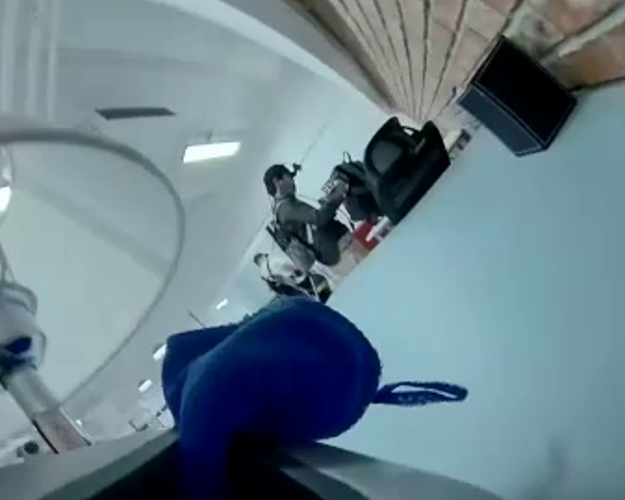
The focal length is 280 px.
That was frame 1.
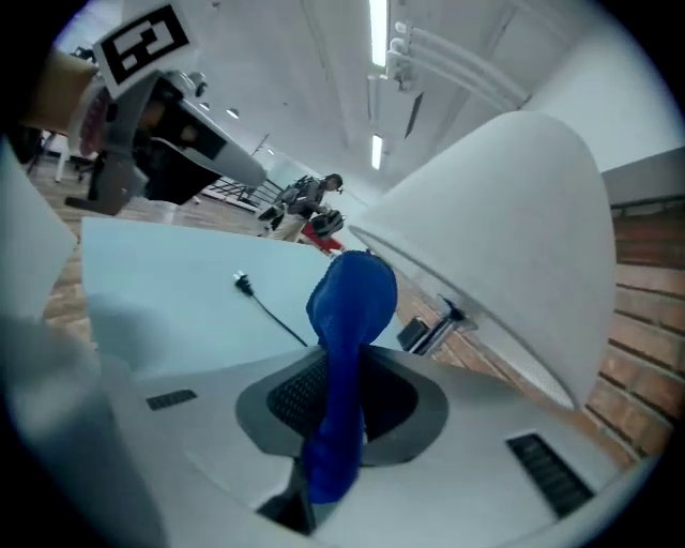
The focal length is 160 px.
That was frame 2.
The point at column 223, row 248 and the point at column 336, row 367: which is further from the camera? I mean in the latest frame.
The point at column 223, row 248.
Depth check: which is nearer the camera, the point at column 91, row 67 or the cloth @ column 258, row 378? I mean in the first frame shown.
The cloth @ column 258, row 378.
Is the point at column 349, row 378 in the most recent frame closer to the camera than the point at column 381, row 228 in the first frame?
Yep.
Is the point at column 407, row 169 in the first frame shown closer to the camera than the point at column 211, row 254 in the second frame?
Nope.
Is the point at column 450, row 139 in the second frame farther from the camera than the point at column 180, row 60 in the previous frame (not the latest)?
Nope.
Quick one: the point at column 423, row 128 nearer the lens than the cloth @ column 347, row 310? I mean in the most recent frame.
Nope.
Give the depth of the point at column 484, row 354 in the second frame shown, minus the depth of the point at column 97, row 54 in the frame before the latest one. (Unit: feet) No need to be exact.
-4 ft.
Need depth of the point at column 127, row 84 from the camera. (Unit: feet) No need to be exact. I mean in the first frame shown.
7 ft.
